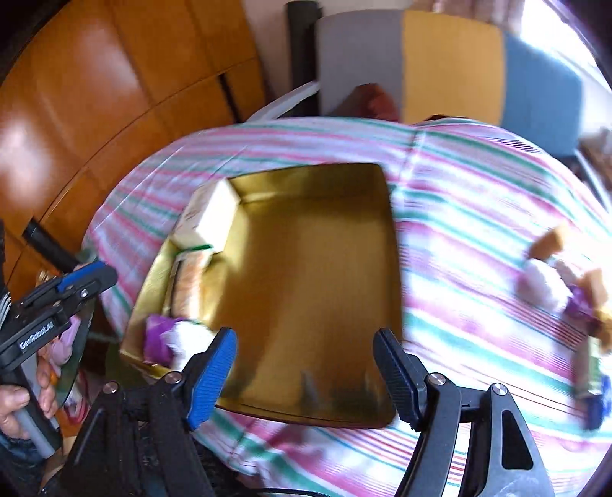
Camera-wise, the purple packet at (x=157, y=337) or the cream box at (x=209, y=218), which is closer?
The purple packet
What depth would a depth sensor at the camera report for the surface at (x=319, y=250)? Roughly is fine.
27 cm
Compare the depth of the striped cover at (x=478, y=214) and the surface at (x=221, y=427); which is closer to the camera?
The surface at (x=221, y=427)
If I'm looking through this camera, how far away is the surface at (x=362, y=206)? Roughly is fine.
30 cm
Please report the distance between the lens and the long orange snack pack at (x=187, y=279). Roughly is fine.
25 cm
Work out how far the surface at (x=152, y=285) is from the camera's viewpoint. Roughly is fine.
24 cm
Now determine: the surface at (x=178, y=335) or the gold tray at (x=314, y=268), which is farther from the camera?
The gold tray at (x=314, y=268)
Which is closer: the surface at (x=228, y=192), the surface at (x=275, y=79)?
The surface at (x=228, y=192)
